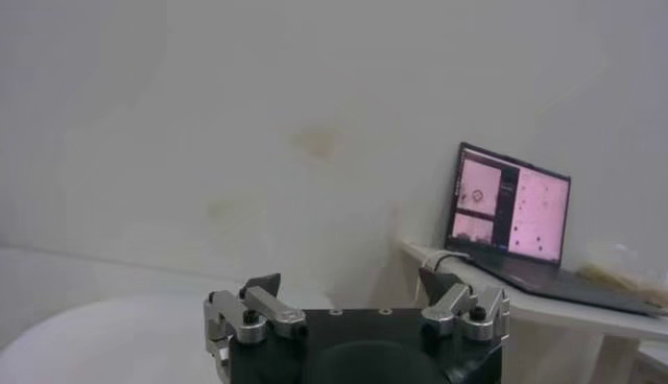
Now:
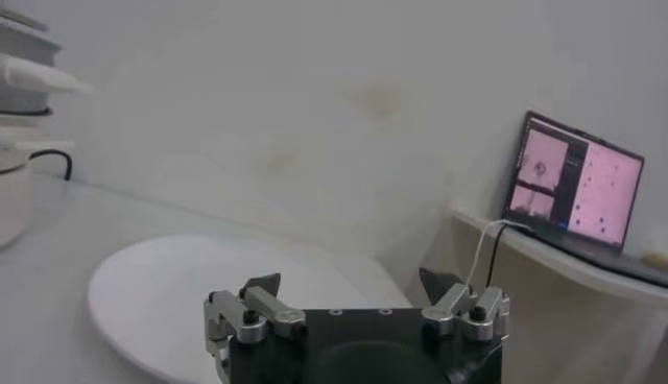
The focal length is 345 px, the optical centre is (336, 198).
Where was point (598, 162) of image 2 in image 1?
[530, 185]
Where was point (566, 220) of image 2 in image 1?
[506, 242]
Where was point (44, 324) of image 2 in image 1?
out of view
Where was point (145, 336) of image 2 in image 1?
out of view
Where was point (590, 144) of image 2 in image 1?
[521, 169]
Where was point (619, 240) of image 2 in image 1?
[556, 256]
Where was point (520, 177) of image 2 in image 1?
[459, 205]
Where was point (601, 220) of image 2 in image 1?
[538, 239]
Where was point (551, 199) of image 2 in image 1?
[490, 224]
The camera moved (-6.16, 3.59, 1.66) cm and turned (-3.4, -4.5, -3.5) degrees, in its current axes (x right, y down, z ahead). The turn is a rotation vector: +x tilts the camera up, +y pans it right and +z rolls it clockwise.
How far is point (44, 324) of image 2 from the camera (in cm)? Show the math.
Match in image 1: out of view, so can't triangulate
Estimated depth ≈ 28.3 cm
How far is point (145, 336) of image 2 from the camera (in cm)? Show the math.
Match in image 1: out of view, so can't triangulate
Estimated depth ≈ 28.6 cm
